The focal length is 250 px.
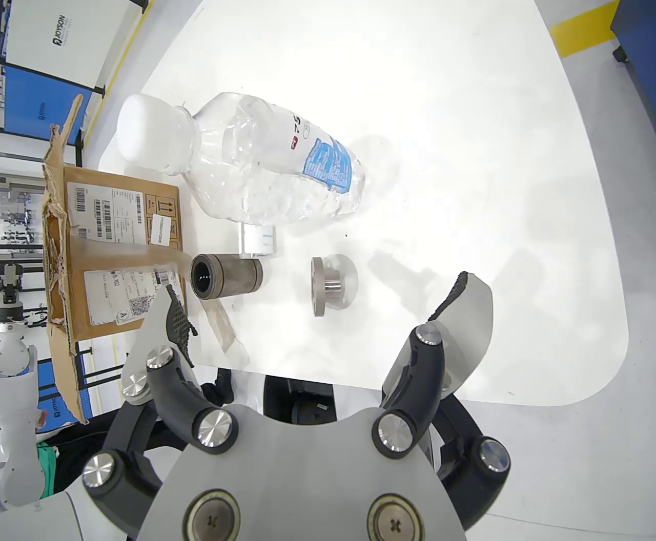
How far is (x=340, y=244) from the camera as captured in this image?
0.244 m

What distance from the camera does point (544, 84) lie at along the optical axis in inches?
5.59

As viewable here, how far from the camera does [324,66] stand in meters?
0.243

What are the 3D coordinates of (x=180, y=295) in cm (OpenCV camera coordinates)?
(-23.5, 5.6, 43.3)

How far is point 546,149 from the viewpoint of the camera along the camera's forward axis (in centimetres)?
14.5

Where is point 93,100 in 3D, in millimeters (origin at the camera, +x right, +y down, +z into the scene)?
(-2866, -2140, 3024)

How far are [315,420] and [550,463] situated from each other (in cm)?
70.1

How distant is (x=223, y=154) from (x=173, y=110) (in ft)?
0.093

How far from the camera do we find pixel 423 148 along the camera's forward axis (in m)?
0.193

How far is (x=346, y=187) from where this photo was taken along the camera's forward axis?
0.644 ft

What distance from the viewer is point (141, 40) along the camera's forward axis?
7.223ft

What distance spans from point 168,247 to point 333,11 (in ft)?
1.334

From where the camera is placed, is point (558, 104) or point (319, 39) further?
point (319, 39)

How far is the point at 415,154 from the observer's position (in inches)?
7.76

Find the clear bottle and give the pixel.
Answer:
(245, 158)

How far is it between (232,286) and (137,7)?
3540 millimetres

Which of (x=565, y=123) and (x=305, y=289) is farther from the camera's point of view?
(x=305, y=289)

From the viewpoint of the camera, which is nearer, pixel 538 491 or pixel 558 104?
pixel 558 104
